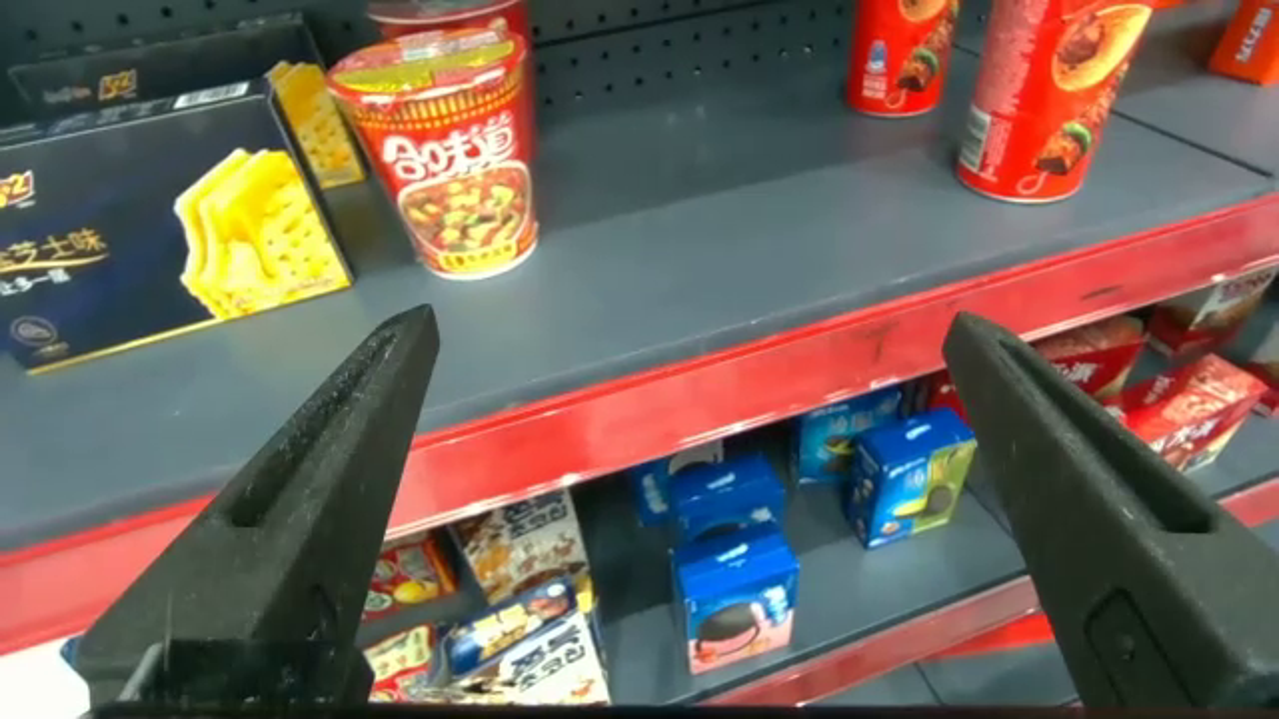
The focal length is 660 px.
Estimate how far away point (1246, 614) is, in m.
0.065
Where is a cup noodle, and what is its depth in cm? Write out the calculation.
Pixel: (446, 138)
Edge pixels: (374, 164), (531, 148)
Apparent size = √((531 - 374)² + (164 - 148)²) = 158 px
Physical size ≈ 7.5 cm
Distance = focal length · physical size / apparent size = 660 · 7.5 / 158 = 31.3 cm
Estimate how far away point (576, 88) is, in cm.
49.9
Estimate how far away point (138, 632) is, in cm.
6.5
